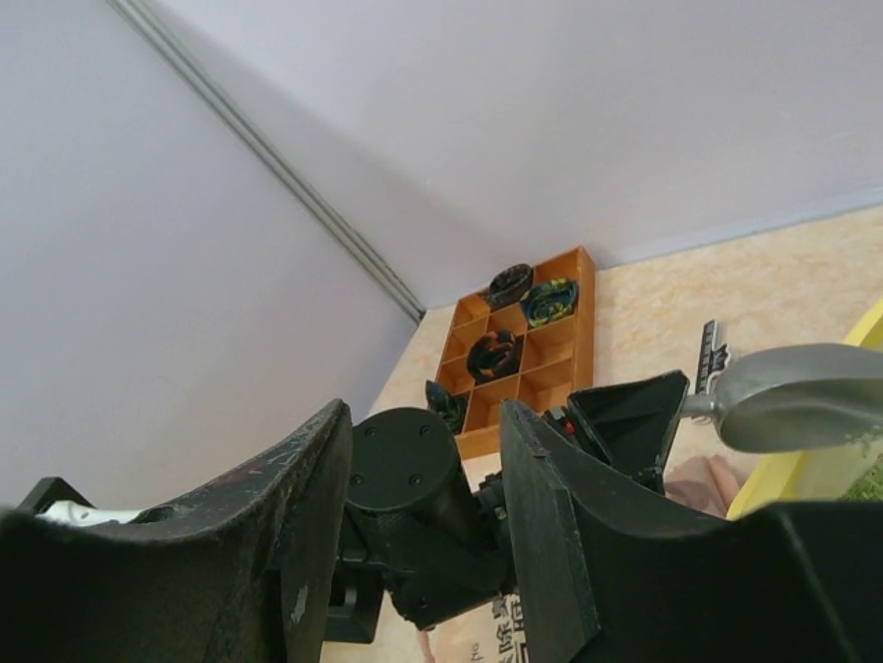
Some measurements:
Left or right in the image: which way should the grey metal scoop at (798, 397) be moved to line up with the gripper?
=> left
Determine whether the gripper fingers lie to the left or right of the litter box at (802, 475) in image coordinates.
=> left
